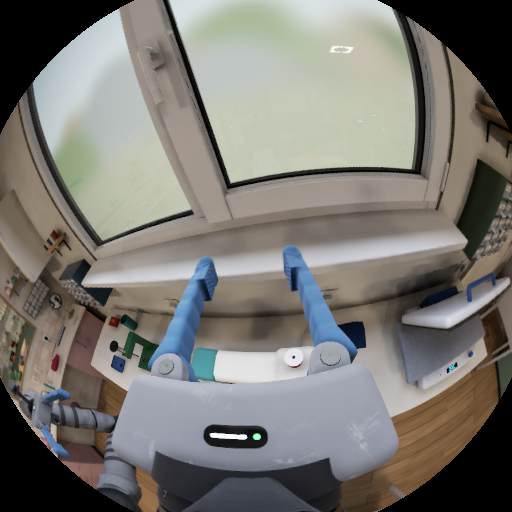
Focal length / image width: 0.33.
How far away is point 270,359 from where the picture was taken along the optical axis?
14.26 inches

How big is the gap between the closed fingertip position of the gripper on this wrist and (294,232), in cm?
20.9

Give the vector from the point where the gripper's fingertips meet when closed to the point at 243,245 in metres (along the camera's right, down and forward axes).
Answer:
(-0.020, -0.032, 0.188)

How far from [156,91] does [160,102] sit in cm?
2.2

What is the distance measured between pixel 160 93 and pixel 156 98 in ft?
0.034

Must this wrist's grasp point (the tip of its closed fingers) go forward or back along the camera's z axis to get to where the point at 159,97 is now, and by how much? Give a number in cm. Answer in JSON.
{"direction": "back", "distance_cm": 2.9}

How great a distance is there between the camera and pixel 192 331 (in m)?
0.105

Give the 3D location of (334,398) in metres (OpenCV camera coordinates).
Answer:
(0.024, 0.044, 0.036)

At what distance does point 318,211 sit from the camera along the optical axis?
0.365 meters

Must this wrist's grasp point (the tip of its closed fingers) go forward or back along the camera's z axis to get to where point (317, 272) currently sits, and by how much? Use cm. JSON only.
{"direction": "forward", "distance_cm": 12.0}

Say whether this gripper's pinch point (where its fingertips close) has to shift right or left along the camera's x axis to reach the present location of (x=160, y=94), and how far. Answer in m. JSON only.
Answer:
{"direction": "left", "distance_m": 0.138}

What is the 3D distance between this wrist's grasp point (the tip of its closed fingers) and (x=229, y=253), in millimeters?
188

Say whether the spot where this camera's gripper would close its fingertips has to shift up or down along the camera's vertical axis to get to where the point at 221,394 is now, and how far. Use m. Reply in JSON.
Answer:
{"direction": "down", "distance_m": 0.036}

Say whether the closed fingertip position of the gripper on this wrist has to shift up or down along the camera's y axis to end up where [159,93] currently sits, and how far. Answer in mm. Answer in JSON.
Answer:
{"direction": "up", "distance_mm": 256}

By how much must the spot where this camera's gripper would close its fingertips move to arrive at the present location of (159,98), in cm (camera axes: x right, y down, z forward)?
(-13.9, -24.8, -2.8)

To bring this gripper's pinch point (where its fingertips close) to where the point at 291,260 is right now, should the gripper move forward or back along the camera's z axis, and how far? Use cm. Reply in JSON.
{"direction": "back", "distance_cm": 2.9}

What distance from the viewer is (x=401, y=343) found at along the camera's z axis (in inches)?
16.05

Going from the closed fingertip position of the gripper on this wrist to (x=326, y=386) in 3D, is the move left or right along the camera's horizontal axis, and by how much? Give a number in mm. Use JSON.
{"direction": "right", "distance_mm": 30}

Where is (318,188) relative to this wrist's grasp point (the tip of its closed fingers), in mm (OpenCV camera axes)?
(130, -143, 127)
